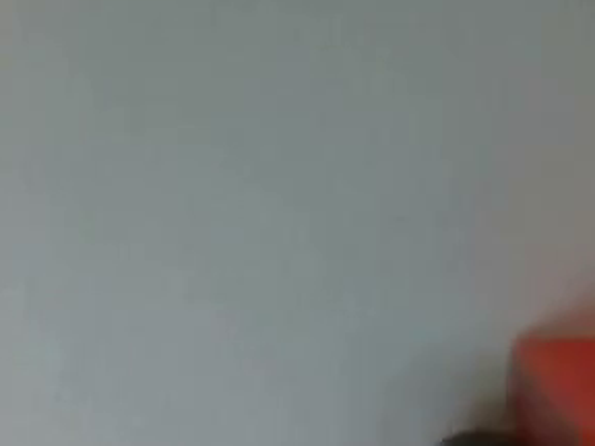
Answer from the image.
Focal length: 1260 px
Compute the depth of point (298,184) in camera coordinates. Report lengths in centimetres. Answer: 12.1 cm
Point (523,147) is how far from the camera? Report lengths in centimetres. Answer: 12.0 cm
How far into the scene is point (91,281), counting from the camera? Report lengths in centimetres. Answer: 12.3 cm
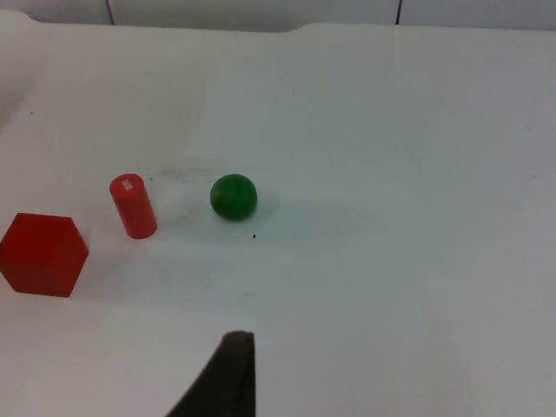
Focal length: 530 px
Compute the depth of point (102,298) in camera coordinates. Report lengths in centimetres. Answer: 45.5 cm
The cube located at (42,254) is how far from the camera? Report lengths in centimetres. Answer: 42.5 cm
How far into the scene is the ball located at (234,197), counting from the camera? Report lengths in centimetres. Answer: 48.6 cm
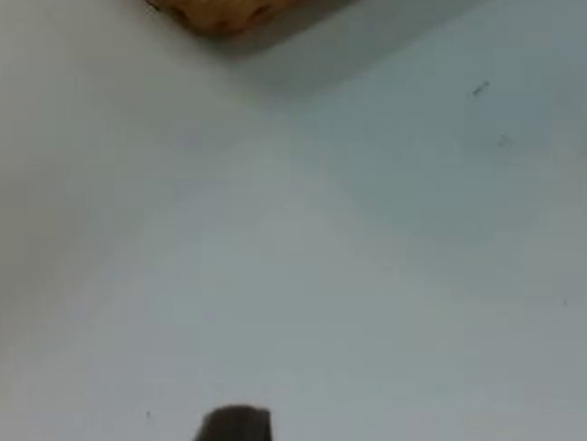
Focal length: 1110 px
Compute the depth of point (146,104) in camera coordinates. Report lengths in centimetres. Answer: 56.2 cm
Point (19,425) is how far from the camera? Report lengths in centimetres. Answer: 44.8 cm
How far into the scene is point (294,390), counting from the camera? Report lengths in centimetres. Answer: 45.4 cm
